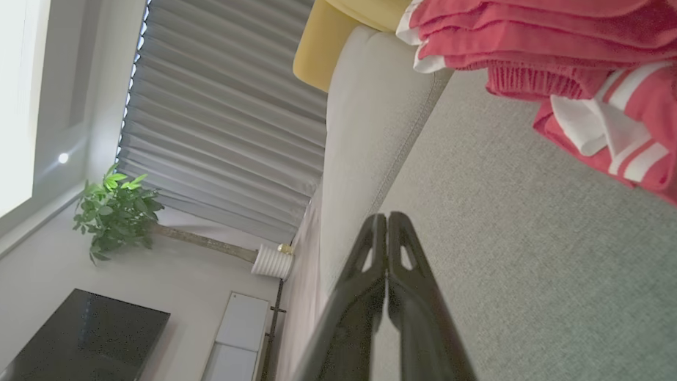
<question>What is the depth value of the spot at pixel (152, 128)? Report lengths in centimetres. Answer in JSON.</question>
<answer>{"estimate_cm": 406}</answer>
<question>What depth would a depth sensor at the camera report for the spot at pixel (65, 211)? Report lengths in centimetres. Answer in JSON.</question>
<answer>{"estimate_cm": 374}</answer>
<question>What's the camera depth reading for the spot at pixel (162, 23)? Report lengths in centimetres. Answer in JSON.</question>
<answer>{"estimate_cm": 362}</answer>
<question>How far is the spot at pixel (205, 215) from where the picture was taken? Report lengths in centimetres. Answer in JSON.</question>
<answer>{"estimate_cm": 450}</answer>
<question>Checking: how far is the spot at pixel (520, 345) from my camera right now? Report lengths in centimetres. Answer in JSON.</question>
<answer>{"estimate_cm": 17}</answer>
<question>How far away does the spot at pixel (67, 9) sit from the point where this was shot? Report lengths in centimetres. Answer in JSON.</question>
<answer>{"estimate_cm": 305}</answer>
<question>What is the distance between the camera and the spot at pixel (13, 271)? Report lengths in centimetres. Answer in JSON.</question>
<answer>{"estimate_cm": 300}</answer>
<question>How far from the spot at pixel (152, 128) is the spot at pixel (67, 9)? Report lengths in centimetres. Answer in JSON.</question>
<answer>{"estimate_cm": 129}</answer>
